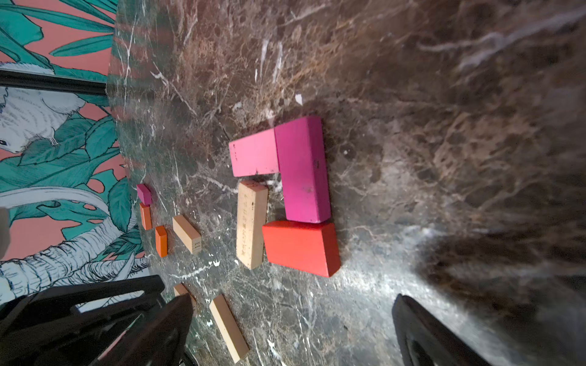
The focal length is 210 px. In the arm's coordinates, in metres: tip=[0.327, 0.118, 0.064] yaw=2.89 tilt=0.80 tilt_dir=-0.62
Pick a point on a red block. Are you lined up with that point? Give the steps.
Red block: at (300, 244)
Going straight down, the gripper lands at: (348, 260)
Gap right in the image ≈ -0.028 m
Gap up in the image ≈ 0.006 m
Image right, in the arm's axes = (cos(yaw), sin(yaw)) = (cos(2.89), sin(2.89)) = (-0.969, 0.249)
Image up, in the arm's axes = (-sin(yaw), cos(yaw)) = (-0.249, -0.969)
Move = gap right · image right + gap up · image up = -0.028 · (-0.969, 0.249) + 0.006 · (-0.249, -0.969) = (0.026, -0.013) m
New position = tip + move = (0.327, 0.118) + (0.026, -0.013) = (0.353, 0.105) m
Distance to move = √(0.026² + (-0.013)²) = 0.029 m
Lined up (within 0.02 m)? 0.029 ≥ 0.02, so no
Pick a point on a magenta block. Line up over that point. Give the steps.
Magenta block: at (298, 135)
Going straight down, the gripper lands at: (348, 260)
Gap right in the image ≈ -0.029 m
Gap up in the image ≈ 0.073 m
Image right, in the arm's axes = (cos(yaw), sin(yaw)) = (cos(2.89), sin(2.89)) = (-0.969, 0.249)
Image up, in the arm's axes = (-sin(yaw), cos(yaw)) = (-0.249, -0.969)
Move = gap right · image right + gap up · image up = -0.029 · (-0.969, 0.249) + 0.073 · (-0.249, -0.969) = (0.010, -0.078) m
New position = tip + move = (0.327, 0.118) + (0.010, -0.078) = (0.337, 0.040) m
Distance to move = √(0.010² + (-0.078)²) = 0.079 m
Lined up before moving (within 0.02 m)? 0.079 ≥ 0.02, so no
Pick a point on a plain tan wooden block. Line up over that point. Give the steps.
Plain tan wooden block: at (253, 192)
Going straight down, the gripper lands at: (348, 260)
Gap right in the image ≈ -0.079 m
Gap up in the image ≈ 0.032 m
Image right, in the arm's axes = (cos(yaw), sin(yaw)) = (cos(2.89), sin(2.89)) = (-0.969, 0.249)
Image up, in the arm's axes = (-sin(yaw), cos(yaw)) = (-0.249, -0.969)
Move = gap right · image right + gap up · image up = -0.079 · (-0.969, 0.249) + 0.032 · (-0.249, -0.969) = (0.069, -0.051) m
New position = tip + move = (0.327, 0.118) + (0.069, -0.051) = (0.396, 0.067) m
Distance to move = √(0.069² + (-0.051)²) = 0.086 m
Lined up before moving (within 0.02 m)? 0.086 ≥ 0.02, so no
